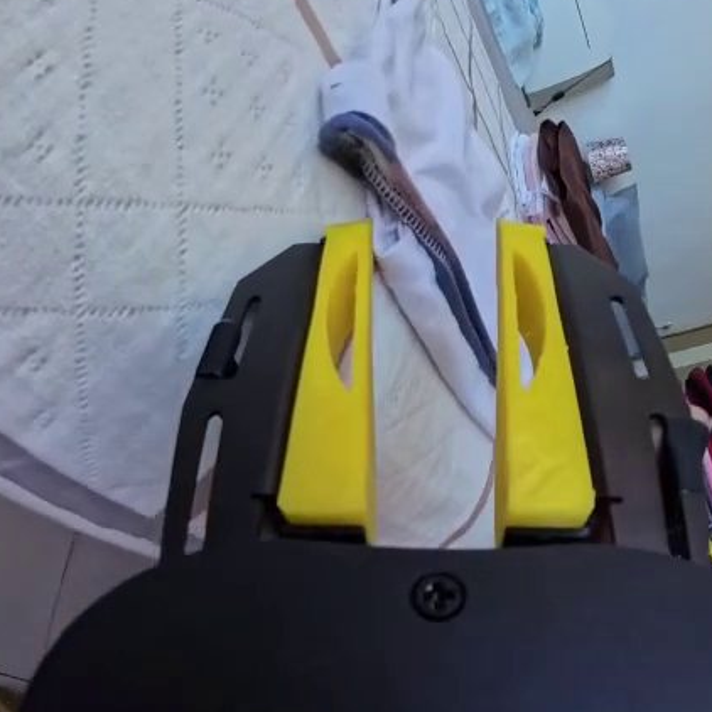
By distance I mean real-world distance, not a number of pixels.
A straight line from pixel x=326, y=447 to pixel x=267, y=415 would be 12 mm long.
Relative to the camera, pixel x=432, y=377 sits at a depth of 237 mm.
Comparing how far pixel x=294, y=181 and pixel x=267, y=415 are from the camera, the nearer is pixel x=267, y=415.
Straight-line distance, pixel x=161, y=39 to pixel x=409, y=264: 132 mm.
